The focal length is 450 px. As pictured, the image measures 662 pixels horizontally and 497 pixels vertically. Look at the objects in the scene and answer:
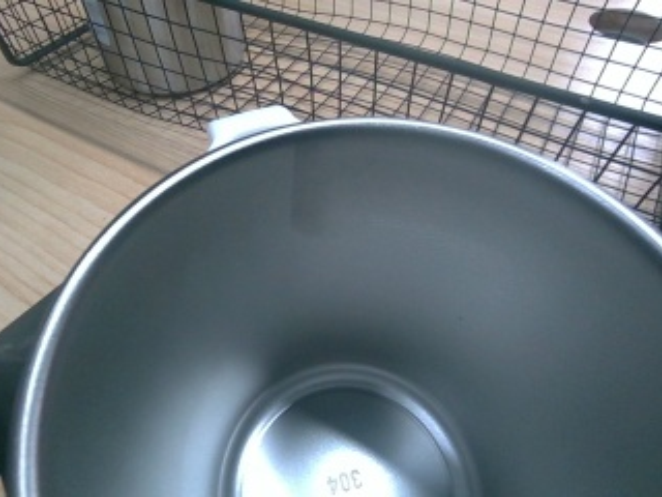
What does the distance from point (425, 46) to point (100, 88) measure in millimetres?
211

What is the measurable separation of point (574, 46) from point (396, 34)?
116mm

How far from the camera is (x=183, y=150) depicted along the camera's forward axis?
0.233 metres

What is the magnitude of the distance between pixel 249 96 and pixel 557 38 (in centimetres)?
21.1

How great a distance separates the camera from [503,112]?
0.253 meters

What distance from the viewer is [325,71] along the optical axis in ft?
0.908

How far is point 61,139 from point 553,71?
0.948 ft

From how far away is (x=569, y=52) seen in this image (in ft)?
0.963

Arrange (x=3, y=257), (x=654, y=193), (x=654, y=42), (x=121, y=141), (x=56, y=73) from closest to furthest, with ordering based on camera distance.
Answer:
(x=3, y=257) → (x=654, y=193) → (x=121, y=141) → (x=56, y=73) → (x=654, y=42)

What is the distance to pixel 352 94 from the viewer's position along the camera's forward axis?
0.856 ft

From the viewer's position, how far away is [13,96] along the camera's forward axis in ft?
0.870

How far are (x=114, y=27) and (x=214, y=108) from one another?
0.208 ft

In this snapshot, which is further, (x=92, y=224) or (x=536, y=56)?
(x=536, y=56)

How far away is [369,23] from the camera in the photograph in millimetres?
320

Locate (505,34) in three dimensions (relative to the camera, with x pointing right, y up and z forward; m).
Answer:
(0.118, 0.145, 0.309)

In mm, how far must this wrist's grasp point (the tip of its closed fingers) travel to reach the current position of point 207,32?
179

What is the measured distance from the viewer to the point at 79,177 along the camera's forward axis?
0.725 feet

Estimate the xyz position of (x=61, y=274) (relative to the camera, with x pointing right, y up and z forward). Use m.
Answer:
(-0.115, -0.011, 0.184)

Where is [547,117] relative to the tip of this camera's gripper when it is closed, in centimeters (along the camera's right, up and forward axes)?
(11.4, 7.8, 13.7)

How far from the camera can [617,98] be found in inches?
10.28

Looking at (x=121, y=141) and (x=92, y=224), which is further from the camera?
(x=121, y=141)

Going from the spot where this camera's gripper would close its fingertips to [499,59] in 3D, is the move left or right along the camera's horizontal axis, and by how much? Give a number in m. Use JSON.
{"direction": "right", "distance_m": 0.104}

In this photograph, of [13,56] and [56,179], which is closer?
[56,179]

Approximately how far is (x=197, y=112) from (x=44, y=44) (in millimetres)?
150

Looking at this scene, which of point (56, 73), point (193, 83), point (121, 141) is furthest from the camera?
point (56, 73)

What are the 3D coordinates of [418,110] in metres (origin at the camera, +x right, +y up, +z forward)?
(0.049, 0.077, 0.254)
